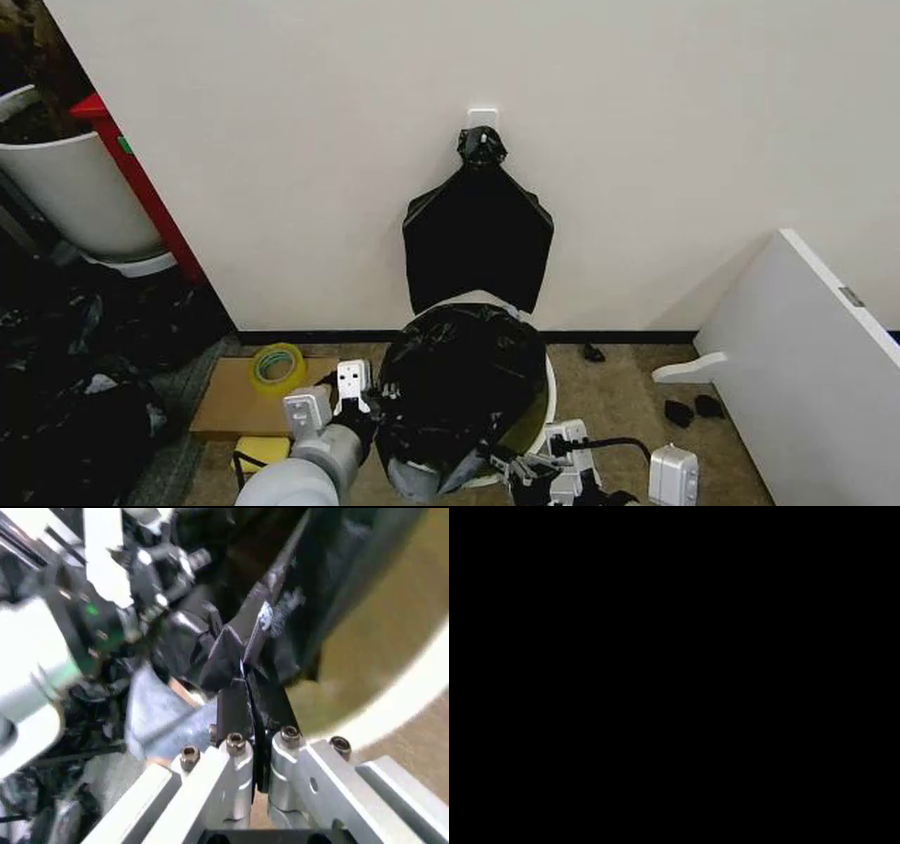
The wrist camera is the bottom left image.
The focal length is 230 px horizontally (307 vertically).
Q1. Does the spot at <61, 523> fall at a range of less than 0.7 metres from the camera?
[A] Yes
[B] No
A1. [B] No

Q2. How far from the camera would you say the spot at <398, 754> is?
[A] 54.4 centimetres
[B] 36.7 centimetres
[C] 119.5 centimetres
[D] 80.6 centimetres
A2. [B] 36.7 centimetres

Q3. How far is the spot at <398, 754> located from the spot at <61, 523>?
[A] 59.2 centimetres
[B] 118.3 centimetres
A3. [B] 118.3 centimetres

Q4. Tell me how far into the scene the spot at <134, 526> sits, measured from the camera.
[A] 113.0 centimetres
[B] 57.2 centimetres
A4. [A] 113.0 centimetres

